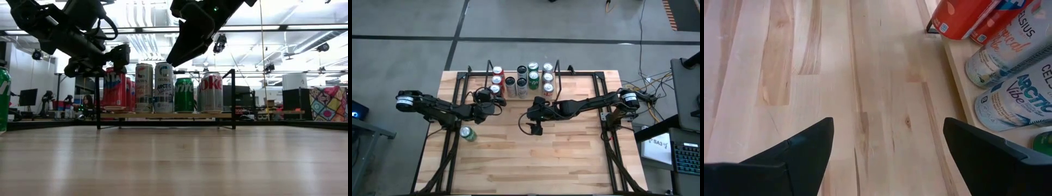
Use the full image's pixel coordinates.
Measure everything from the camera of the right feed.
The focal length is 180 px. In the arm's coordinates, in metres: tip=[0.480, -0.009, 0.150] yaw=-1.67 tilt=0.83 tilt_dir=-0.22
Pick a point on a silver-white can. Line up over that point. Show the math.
Silver-white can: pixel (1016, 101)
Going straight down, the gripper lands at: (869, 159)
Error right in the image ≈ 0.142 m
Error up in the image ≈ 0.047 m
Image right, in the arm's axes = (cos(yaw), sin(yaw)) = (cos(-1.67), sin(-1.67)) = (-0.099, -0.995)
Image up, in the arm's axes = (-sin(yaw), cos(yaw)) = (0.995, -0.099)
Move = error right · image right + error up · image up = 0.142 · (-0.099, -0.995) + 0.047 · (0.995, -0.099) = (0.033, -0.146) m
New position = tip + move = (0.480, -0.009) + (0.033, -0.146) = (0.513, -0.155) m
Length of the move = √(0.033² + (-0.146)²) = 0.150 m
Already lined up (within 0.02 m)? 0.150 ≥ 0.02, so no
